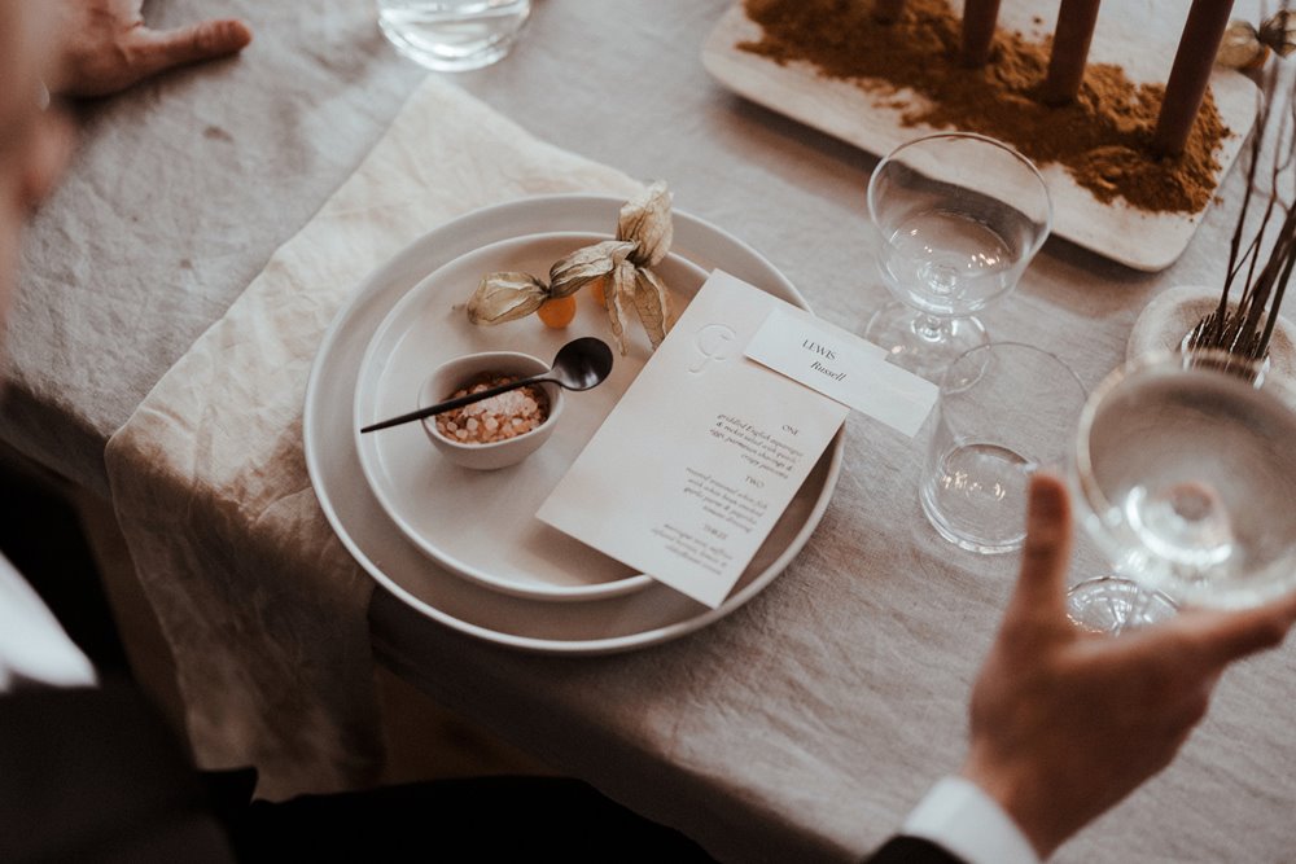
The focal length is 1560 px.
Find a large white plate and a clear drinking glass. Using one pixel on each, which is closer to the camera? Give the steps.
Large white plate: pixel (471, 596), depth: about 68.3 cm
Clear drinking glass: pixel (950, 241), depth: about 78.2 cm
Depths: 68.3 < 78.2
Answer: large white plate
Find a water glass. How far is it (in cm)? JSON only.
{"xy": [995, 441], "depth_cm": 73.2}
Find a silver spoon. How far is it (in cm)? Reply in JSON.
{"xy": [563, 372], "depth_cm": 72.7}
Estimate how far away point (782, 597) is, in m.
0.693
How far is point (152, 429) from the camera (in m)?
0.735
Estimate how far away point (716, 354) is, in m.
0.727
